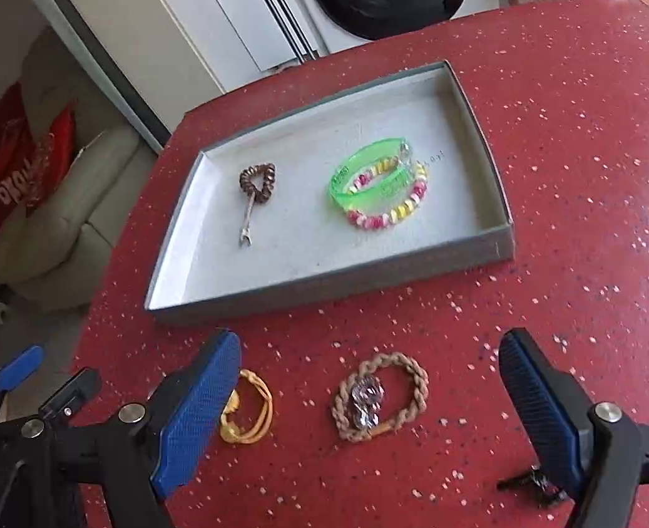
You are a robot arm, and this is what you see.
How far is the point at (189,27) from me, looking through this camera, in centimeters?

89.5cm.

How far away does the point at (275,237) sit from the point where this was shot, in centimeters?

32.9cm.

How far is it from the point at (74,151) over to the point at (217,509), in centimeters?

154.9cm.

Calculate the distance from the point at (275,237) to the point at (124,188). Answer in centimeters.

103.6cm.

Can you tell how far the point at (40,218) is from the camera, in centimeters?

101.4cm.

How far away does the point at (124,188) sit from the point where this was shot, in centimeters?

113.1cm.

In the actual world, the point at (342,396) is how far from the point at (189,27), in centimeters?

107.6cm.

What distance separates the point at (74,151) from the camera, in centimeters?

128.2cm.

